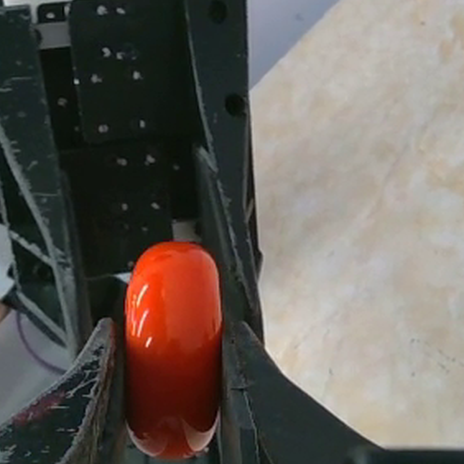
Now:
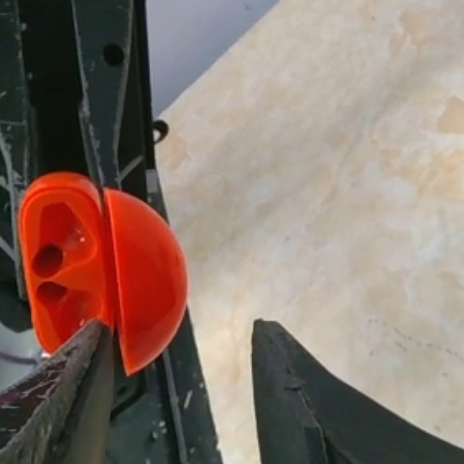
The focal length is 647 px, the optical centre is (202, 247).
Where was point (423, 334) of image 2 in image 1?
out of view
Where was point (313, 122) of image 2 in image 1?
[360, 133]
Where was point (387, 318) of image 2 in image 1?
[430, 337]
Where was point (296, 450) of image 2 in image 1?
on the gripper
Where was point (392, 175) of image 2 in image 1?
[439, 186]
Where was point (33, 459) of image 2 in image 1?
on the gripper
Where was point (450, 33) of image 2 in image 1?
out of view
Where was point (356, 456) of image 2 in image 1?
on the gripper
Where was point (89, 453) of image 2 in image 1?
on the gripper
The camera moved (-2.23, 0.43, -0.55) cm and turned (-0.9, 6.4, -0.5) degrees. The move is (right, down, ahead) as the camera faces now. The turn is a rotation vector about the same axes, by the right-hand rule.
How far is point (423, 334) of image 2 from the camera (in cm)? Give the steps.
In image 1: out of view, so can't triangulate
Depth by eye ≈ 35.5 cm
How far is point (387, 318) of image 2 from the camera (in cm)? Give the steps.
In image 1: (430, 337)
Lens distortion: small
With the camera's turn undone = (430, 337) rotated by (0.9, -6.4, 0.5) degrees = (350, 326)
Disparity in x = 350 - 387 = -37 px
Pixels from centre = 350 - 202 = 148 px
Depth = (focal length * move right - pixels from centre * move ahead) / disparity = (647 * (-2.23) - 148 * (-0.55)) / (-37) = (-1442.81 - (-81.4)) / (-37) = -1361.41 / (-37) = 36.8 cm
